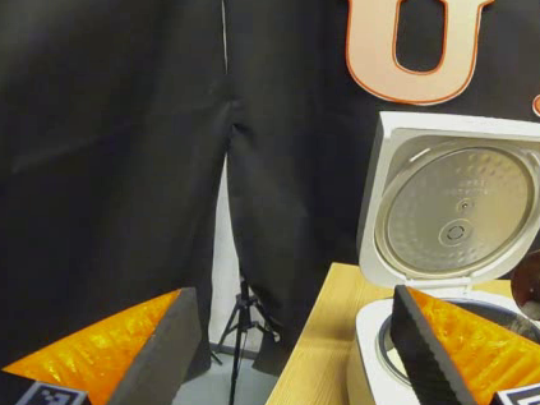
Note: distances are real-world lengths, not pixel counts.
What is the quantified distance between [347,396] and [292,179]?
25.96 inches

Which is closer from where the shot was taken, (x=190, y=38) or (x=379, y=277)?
(x=379, y=277)

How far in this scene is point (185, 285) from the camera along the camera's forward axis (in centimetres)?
97.5

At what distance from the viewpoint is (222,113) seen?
982mm

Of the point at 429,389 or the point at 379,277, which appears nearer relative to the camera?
the point at 429,389

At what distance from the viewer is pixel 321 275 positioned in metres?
1.148

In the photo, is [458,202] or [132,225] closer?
[458,202]

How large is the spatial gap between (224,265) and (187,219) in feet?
1.074

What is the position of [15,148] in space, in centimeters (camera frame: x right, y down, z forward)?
(-32.1, -6.0, 44.1)

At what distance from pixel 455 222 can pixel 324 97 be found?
1.910ft

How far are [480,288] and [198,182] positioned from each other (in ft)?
2.214

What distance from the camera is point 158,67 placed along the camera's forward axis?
0.713 m

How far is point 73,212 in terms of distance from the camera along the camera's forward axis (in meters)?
0.574

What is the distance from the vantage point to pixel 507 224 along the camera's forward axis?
0.449 meters

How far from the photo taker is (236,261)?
46.83 inches

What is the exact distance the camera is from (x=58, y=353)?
0.106 m

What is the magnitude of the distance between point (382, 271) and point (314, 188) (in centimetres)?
57.2

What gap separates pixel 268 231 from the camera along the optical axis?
1119 millimetres

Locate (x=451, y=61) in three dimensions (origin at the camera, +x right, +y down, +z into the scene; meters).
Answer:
(0.393, -0.333, 0.769)

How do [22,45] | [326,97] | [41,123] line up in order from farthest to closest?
[326,97] → [41,123] → [22,45]

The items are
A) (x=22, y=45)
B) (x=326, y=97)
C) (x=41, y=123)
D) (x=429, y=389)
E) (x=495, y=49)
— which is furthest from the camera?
(x=326, y=97)

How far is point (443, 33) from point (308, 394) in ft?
2.690

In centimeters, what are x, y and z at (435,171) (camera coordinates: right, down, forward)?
(17.8, -3.3, 41.4)
